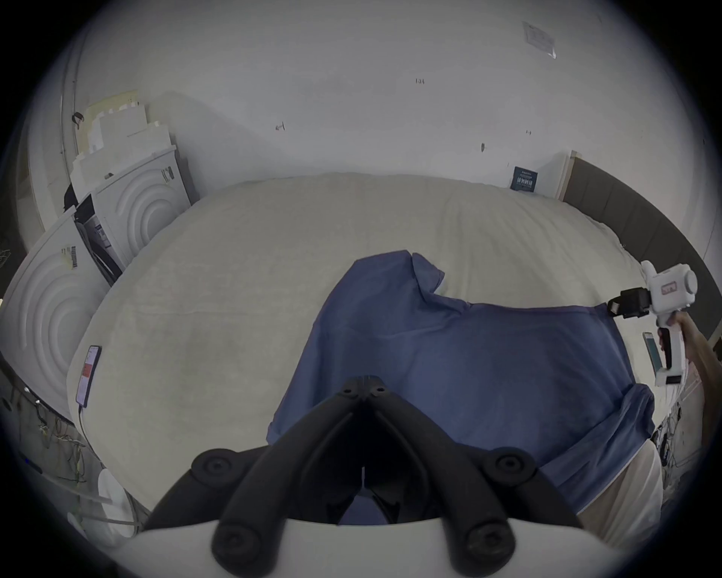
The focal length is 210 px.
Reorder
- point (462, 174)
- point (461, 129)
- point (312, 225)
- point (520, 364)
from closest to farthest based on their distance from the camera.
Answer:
1. point (520, 364)
2. point (312, 225)
3. point (461, 129)
4. point (462, 174)

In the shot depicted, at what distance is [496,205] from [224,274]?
32.99 inches

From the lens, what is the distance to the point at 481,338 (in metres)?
0.254

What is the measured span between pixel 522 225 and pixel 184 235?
1.073m

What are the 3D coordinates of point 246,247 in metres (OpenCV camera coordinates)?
(-0.263, -0.097, 0.443)

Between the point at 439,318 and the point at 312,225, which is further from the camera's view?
the point at 312,225

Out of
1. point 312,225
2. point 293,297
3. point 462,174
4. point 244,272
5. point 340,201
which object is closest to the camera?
point 293,297

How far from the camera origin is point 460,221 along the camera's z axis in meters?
0.507

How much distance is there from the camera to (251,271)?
0.381 metres

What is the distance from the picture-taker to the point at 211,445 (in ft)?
0.554

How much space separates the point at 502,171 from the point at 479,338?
109.5 centimetres

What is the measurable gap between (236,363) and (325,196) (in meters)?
0.561

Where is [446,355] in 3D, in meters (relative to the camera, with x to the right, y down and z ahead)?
(0.104, 0.080, 0.242)

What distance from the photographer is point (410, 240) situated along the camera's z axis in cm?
43.8

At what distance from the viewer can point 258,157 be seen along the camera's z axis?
87.5cm

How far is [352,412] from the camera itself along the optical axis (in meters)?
0.079

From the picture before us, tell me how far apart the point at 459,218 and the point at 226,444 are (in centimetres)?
66.7

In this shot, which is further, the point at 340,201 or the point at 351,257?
the point at 340,201

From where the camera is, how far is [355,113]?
744 millimetres

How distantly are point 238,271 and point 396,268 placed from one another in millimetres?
305

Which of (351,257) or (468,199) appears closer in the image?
(351,257)

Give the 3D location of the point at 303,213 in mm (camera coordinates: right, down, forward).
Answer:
(-160, -211, 553)

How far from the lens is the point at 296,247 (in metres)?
0.431
